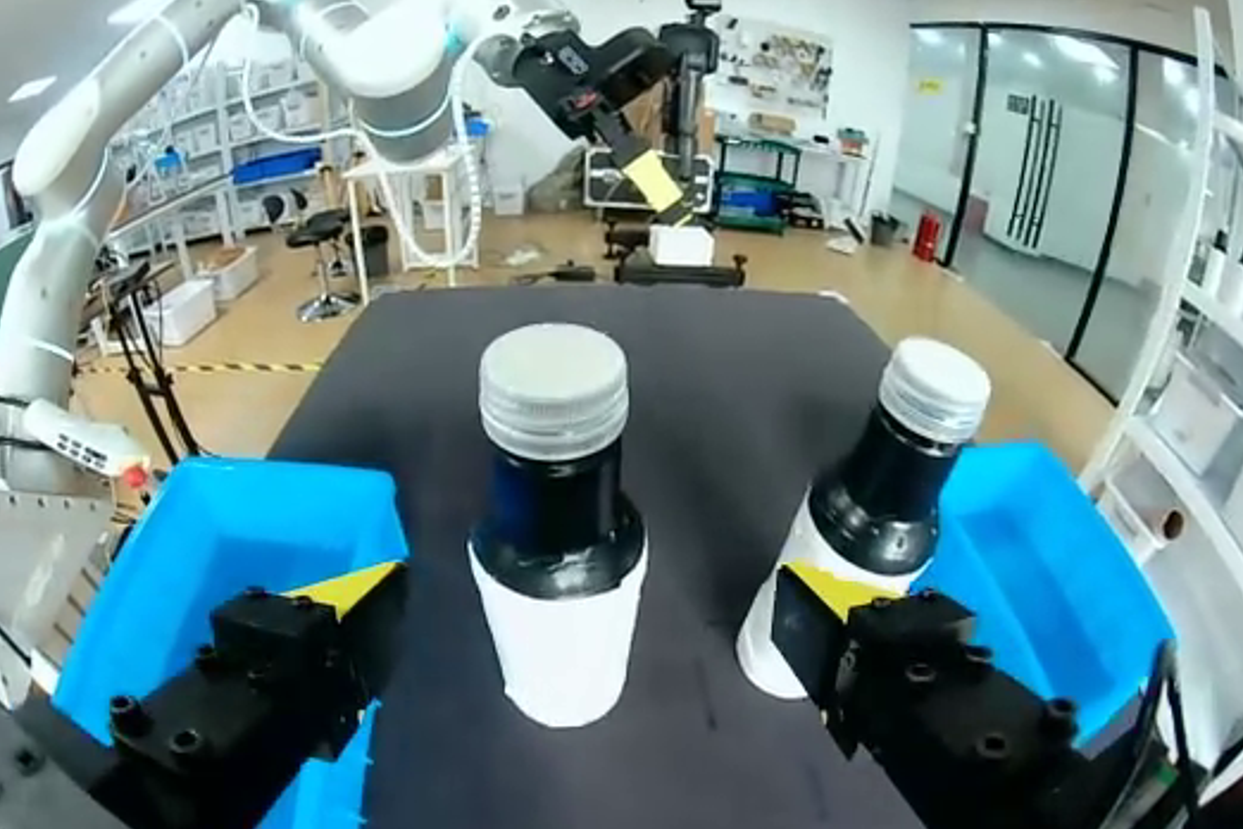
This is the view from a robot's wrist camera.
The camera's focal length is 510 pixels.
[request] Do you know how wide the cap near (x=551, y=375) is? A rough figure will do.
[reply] Around 4 centimetres
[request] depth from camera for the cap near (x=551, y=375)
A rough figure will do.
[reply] Around 12 centimetres
